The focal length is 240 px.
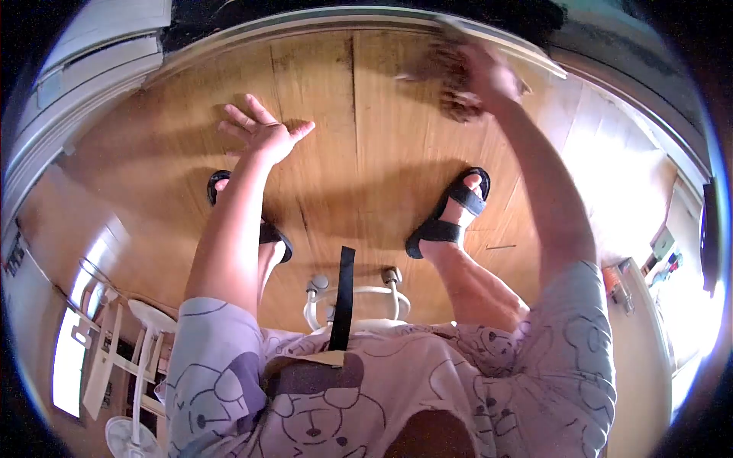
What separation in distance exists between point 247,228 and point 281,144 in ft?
0.492

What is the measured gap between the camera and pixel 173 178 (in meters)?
0.373

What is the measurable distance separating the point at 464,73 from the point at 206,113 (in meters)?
0.441

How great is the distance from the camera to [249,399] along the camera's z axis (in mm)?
147

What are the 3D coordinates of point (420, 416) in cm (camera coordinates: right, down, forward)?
(4.4, 13.1, 13.3)

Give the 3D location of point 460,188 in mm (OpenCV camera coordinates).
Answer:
(207, -104, 454)

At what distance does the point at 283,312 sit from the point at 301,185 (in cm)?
69.9

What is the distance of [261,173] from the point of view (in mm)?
294

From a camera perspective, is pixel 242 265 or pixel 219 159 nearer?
pixel 242 265

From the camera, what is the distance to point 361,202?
0.505 meters

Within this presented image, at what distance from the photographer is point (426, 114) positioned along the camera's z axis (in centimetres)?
36.0

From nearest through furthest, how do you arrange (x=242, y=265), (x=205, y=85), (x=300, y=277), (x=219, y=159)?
(x=242, y=265), (x=205, y=85), (x=219, y=159), (x=300, y=277)

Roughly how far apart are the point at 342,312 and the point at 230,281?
0.230 meters

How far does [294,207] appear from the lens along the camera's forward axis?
0.496 metres

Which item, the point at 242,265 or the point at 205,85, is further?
the point at 205,85

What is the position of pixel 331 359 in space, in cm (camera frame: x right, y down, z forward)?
(-3.3, 13.9, 24.5)

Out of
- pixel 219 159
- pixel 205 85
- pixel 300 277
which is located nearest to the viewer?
pixel 205 85

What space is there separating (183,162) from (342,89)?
345 mm

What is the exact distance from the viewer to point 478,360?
0.818 ft

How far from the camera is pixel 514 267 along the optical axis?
0.744 metres

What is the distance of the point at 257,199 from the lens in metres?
0.290

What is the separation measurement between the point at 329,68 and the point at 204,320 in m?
0.370
